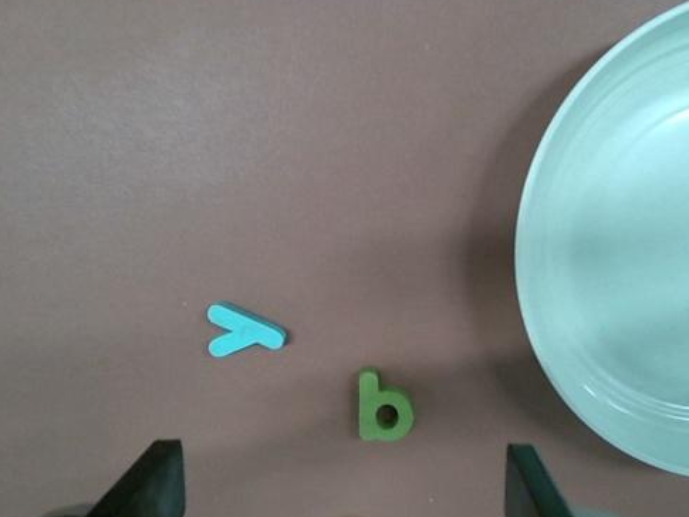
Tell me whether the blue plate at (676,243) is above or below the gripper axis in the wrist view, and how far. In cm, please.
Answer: up 5.6 centimeters
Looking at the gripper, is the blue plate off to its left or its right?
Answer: right
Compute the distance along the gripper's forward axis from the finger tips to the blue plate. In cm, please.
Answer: 8.0 centimeters
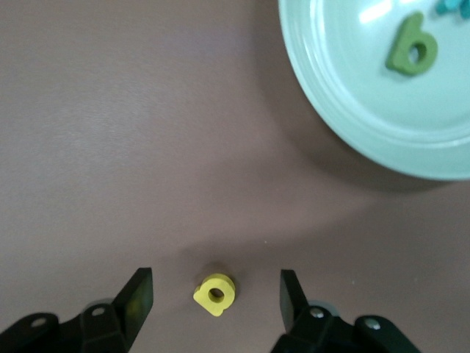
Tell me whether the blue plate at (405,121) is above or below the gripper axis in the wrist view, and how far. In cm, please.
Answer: up 9.3 centimeters
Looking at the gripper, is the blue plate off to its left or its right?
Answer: right
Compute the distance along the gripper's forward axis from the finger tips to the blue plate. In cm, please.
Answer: 2.3 centimeters
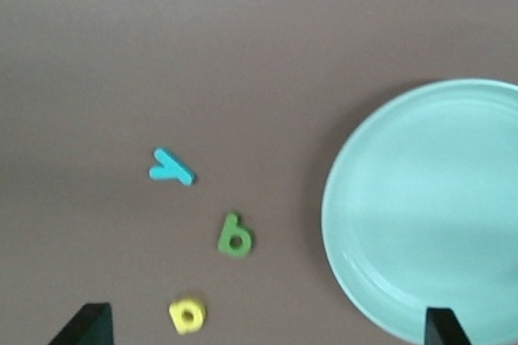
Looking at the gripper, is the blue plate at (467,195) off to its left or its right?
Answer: right
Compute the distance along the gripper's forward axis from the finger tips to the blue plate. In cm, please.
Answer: 22.0 centimeters
